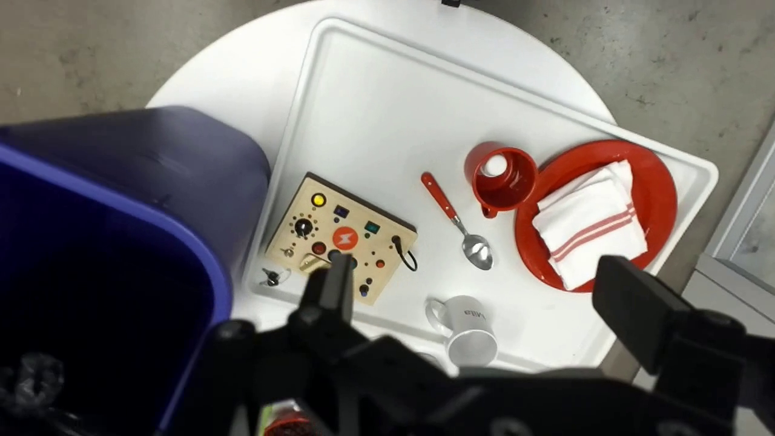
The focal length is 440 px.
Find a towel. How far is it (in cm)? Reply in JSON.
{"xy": [585, 221], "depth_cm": 68.2}
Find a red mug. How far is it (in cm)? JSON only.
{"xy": [501, 191], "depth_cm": 67.3}
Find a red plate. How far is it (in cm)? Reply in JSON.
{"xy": [655, 200], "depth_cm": 70.1}
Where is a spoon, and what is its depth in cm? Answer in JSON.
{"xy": [477, 252], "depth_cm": 72.4}
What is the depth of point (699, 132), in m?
1.49
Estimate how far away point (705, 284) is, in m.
1.64
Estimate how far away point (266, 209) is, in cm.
70.4
